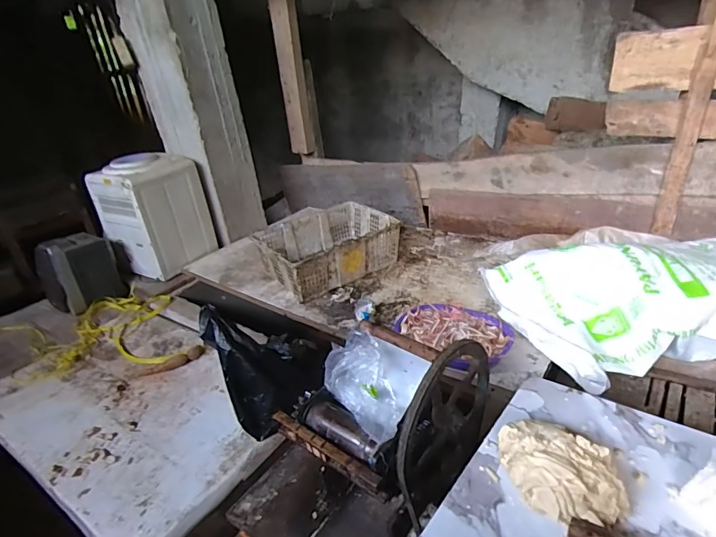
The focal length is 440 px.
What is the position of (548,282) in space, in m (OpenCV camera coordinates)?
(0.502, 0.036, 1.160)

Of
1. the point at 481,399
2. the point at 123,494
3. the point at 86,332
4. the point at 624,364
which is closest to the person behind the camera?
the point at 481,399

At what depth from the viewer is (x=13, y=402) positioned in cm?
123.1

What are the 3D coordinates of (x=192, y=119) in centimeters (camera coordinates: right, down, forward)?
(-64.6, -58.3, 173.6)

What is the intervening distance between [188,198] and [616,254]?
149.0 cm

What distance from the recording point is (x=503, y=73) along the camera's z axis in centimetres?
250.8

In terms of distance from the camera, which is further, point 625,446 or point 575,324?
point 575,324

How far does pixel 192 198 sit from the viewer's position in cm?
177.2

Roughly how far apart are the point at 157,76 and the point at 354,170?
34.20 inches

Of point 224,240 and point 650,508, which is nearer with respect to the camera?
point 650,508

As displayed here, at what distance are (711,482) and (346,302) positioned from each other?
1081mm

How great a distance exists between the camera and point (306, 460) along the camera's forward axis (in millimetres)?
931

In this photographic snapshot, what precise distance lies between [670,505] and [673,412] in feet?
2.445

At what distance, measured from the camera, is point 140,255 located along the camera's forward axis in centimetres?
176.8

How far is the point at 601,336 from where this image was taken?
1077 mm

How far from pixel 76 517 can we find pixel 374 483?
70.7 cm

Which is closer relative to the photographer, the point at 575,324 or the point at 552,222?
the point at 575,324

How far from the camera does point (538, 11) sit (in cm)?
225.9

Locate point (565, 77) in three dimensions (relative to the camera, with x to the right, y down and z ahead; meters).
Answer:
(1.113, -1.028, 2.371)

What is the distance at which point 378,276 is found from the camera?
1586 millimetres

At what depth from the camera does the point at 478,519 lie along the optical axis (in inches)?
22.05

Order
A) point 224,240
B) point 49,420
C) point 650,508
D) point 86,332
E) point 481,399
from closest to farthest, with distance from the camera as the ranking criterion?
point 650,508, point 481,399, point 49,420, point 86,332, point 224,240

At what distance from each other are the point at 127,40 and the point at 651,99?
188.5cm
